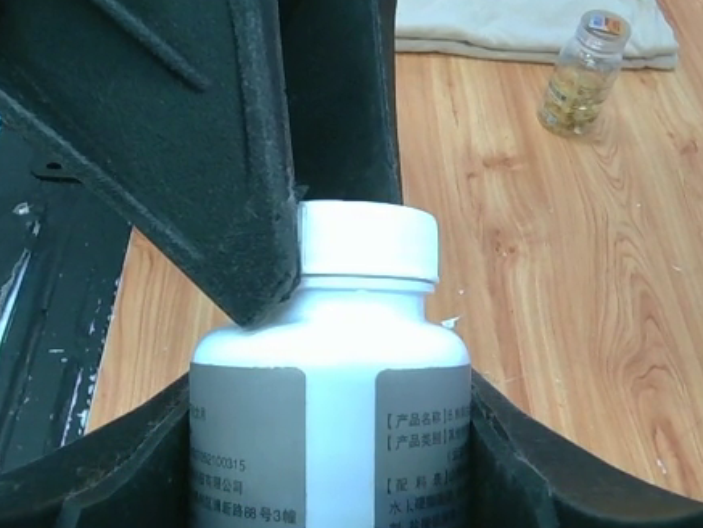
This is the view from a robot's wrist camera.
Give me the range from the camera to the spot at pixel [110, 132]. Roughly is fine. Depth: 4 in.
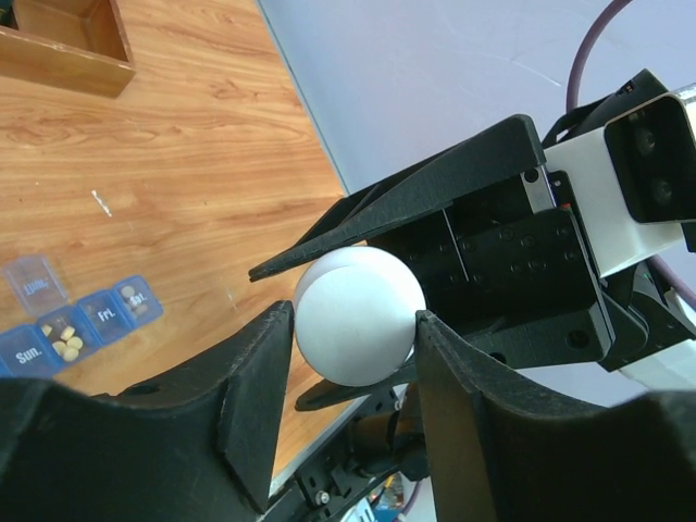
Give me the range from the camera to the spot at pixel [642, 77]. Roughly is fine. Depth: 8 in.
